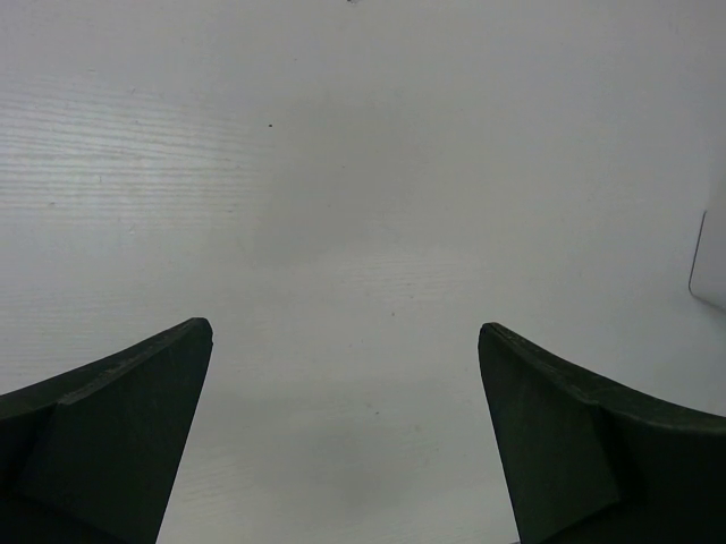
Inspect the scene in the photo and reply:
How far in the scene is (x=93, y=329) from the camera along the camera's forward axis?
0.27m

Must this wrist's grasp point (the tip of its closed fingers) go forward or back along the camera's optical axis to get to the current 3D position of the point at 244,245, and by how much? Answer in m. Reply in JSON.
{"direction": "forward", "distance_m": 0.148}

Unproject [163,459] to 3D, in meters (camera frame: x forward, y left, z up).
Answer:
(0.116, 0.051, -0.048)

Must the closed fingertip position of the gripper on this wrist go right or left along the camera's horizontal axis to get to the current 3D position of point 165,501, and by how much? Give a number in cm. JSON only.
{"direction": "left", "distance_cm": 4.6}

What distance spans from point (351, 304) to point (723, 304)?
0.37 m

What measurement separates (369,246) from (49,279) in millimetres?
204

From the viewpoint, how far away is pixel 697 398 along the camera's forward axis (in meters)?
0.44

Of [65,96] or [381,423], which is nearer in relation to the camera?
[65,96]

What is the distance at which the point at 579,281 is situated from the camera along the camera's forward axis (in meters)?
0.39

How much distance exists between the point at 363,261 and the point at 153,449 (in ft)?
0.75

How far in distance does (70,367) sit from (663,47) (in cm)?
57.5

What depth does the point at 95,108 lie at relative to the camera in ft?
0.89

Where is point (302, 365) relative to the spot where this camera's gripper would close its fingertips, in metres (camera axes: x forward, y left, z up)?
(0.159, 0.033, -0.043)

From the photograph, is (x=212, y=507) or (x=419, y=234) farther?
(x=419, y=234)

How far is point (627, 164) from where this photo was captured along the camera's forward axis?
412 millimetres

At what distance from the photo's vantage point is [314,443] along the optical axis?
310 mm

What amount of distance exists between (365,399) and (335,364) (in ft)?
0.12

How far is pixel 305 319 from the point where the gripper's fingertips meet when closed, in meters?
0.16

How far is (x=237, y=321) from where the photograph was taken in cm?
29.5

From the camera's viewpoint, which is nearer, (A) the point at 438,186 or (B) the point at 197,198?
(B) the point at 197,198

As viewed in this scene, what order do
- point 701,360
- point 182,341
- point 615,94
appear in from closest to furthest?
point 182,341, point 615,94, point 701,360

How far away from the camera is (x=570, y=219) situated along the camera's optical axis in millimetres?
388

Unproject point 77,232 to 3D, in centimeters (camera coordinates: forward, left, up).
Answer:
(26.6, 17.0, 2.8)

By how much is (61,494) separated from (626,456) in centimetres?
9.4

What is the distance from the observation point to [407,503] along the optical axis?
0.33m

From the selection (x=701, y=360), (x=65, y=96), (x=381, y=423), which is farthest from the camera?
(x=701, y=360)

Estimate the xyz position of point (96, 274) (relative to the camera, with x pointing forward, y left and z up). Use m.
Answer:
(0.269, 0.160, 0.003)
